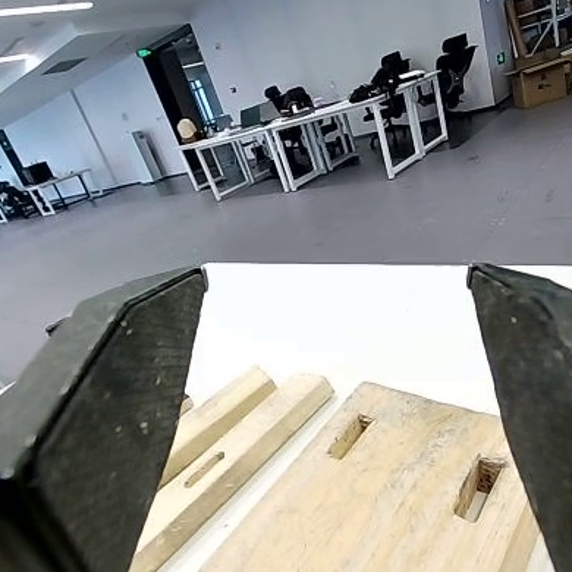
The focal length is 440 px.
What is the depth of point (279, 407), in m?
0.358
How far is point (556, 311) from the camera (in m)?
0.066
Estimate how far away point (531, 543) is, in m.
0.210
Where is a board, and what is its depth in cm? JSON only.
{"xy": [203, 487], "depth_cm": 30.1}
